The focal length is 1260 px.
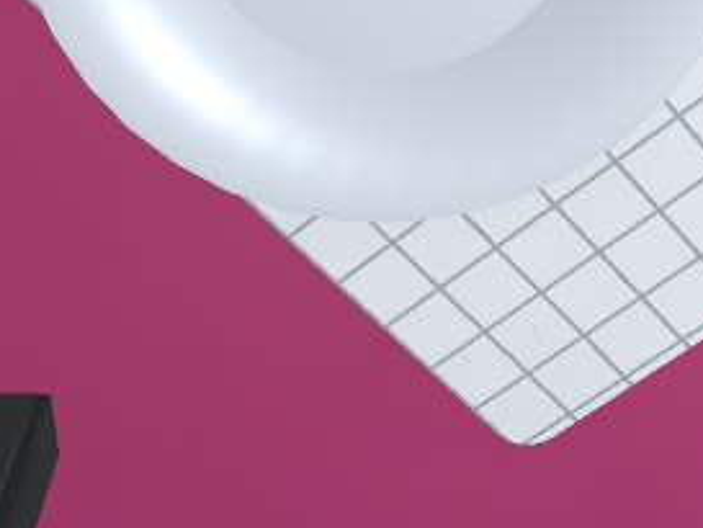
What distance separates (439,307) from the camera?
35.1cm

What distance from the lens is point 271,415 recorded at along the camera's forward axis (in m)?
0.375

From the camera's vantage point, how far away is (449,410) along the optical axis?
0.375 meters

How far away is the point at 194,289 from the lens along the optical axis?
350 mm

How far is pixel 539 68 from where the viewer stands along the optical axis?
0.301 metres

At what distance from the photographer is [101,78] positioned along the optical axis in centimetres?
29.5

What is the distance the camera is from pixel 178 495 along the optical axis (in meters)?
0.392
